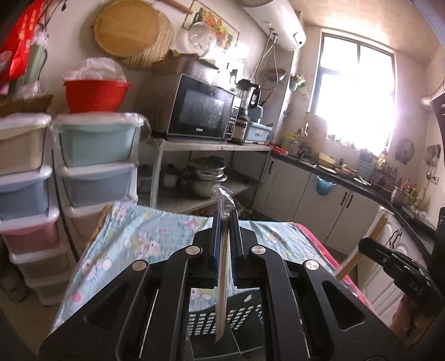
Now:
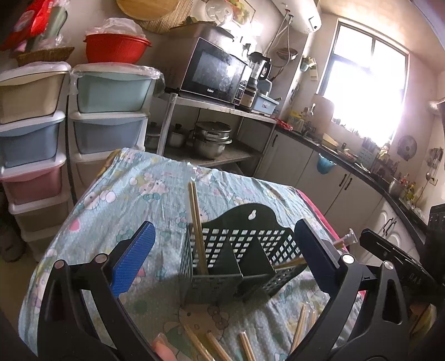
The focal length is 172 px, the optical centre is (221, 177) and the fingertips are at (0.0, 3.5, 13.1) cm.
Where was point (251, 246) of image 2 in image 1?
[248, 317]
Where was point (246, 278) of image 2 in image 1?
[244, 352]
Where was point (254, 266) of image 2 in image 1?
[252, 336]
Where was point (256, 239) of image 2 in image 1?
[254, 311]
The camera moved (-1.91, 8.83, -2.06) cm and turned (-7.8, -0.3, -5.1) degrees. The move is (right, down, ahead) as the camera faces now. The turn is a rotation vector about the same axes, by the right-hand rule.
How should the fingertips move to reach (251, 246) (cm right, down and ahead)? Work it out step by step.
Match in image 1: (248, 317)
Lens distortion: too large to triangulate
Depth by eye ~ 25.7 cm
Right of the camera ~ 4.7 cm
Down from the camera ~ 11.1 cm
From the fingertips = (right, down, depth) - fingertips = (4.7, 11.1, 25.7) - (0.0, 3.5, 13.1) = (4.7, 7.6, 12.6) cm
Is that point where the fingertips would close? no
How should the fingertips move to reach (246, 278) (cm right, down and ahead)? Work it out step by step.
Match in image 1: (244, 352)
Lens distortion: too large to triangulate
Depth by eye ~ 18.4 cm
Right of the camera ~ 3.0 cm
Down from the camera ~ 12.5 cm
From the fingertips = (right, down, depth) - fingertips = (3.0, 12.5, 18.4) - (0.0, 3.5, 13.1) = (3.0, 9.0, 5.3) cm
Is that point where the fingertips would close? no
